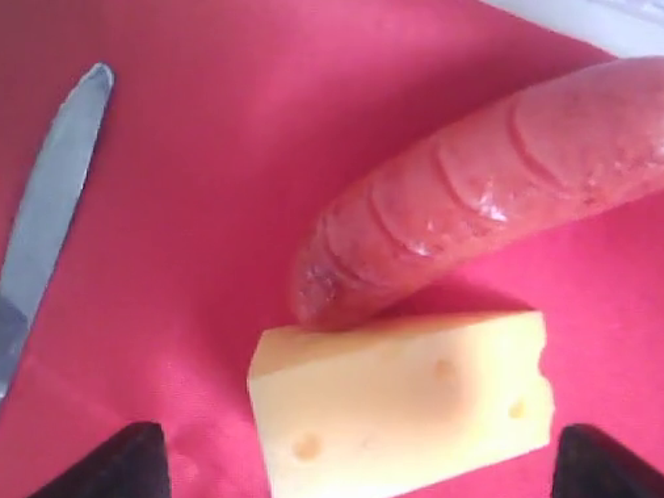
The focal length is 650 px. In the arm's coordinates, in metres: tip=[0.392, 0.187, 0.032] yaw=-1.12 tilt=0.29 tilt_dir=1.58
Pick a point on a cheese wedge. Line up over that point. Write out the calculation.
Cheese wedge: pixel (402, 414)
Where the gripper would land: (381, 441)
Error right in the image: about 0.003 m
Error up in the image: about 0.004 m
Image right, in the arm's axes = (cos(yaw), sin(yaw)) = (cos(-1.12), sin(-1.12)) = (0.436, -0.900)
Image up, in the arm's axes = (-sin(yaw), cos(yaw)) = (0.900, 0.436)
Move = error right * image right + error up * image up = 0.003 * (0.436, -0.900) + 0.004 * (0.900, 0.436) = (0.005, -0.001) m
Goal = tip + move = (0.392, 0.187) + (0.005, -0.001) = (0.397, 0.186) m
Length of the move = sqrt(0.005^2 + (-0.001)^2) = 0.005 m
Already lined up (within 0.02 m)? 0.005 < 0.02, so yes
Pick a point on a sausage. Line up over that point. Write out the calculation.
Sausage: pixel (517, 178)
Where the gripper would land: (381, 441)
Error right in the image: about 0.023 m
Error up in the image: about 0.054 m
Image right, in the arm's axes = (cos(yaw), sin(yaw)) = (cos(-1.12), sin(-1.12)) = (0.436, -0.900)
Image up, in the arm's axes = (-sin(yaw), cos(yaw)) = (0.900, 0.436)
Move = error right * image right + error up * image up = 0.023 * (0.436, -0.900) + 0.054 * (0.900, 0.436) = (0.059, 0.003) m
Goal = tip + move = (0.392, 0.187) + (0.059, 0.003) = (0.451, 0.190) m
Length of the move = sqrt(0.059^2 + 0.003^2) = 0.059 m
Already lined up (within 0.02 m)? 0.059 >= 0.02, so no
